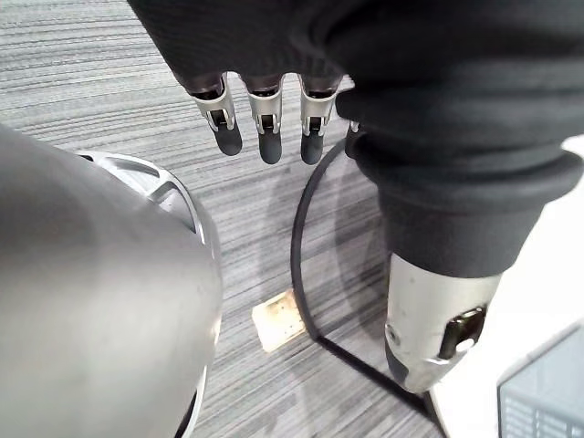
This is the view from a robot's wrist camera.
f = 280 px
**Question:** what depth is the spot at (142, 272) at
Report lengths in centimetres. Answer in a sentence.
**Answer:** The depth of the spot at (142, 272) is 13.0 centimetres.

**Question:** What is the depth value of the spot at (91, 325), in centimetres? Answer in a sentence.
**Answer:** The distance from the camera to the spot at (91, 325) is 10.0 centimetres.

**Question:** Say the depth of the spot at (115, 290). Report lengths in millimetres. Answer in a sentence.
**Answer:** Measured from the camera, the spot at (115, 290) is 112 millimetres away.

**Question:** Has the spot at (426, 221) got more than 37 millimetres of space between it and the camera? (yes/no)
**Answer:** Yes

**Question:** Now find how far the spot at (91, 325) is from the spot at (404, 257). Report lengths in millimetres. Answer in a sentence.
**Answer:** The distance of the spot at (404, 257) from the spot at (91, 325) is about 110 millimetres.

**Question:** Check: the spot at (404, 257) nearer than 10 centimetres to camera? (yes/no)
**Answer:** Yes

